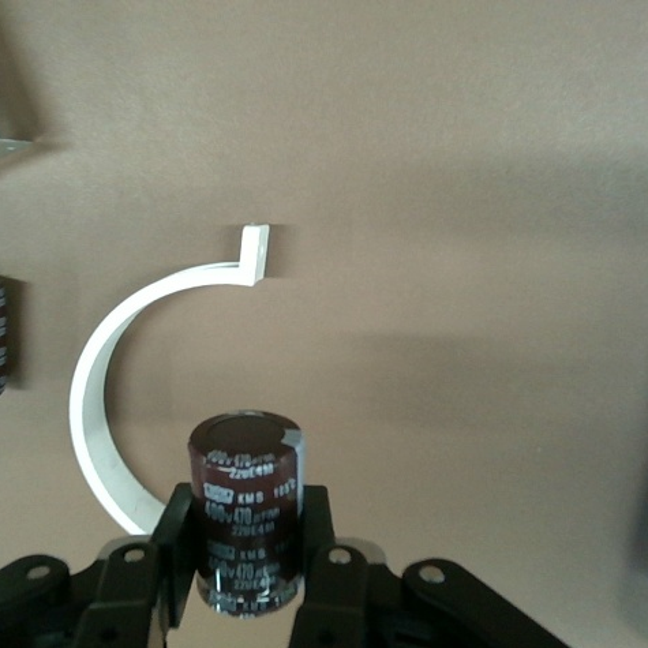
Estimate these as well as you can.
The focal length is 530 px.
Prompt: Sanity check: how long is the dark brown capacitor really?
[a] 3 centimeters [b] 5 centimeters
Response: [b]

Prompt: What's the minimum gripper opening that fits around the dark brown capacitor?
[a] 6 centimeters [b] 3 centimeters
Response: [b]

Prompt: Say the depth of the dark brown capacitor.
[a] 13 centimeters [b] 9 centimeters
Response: [a]

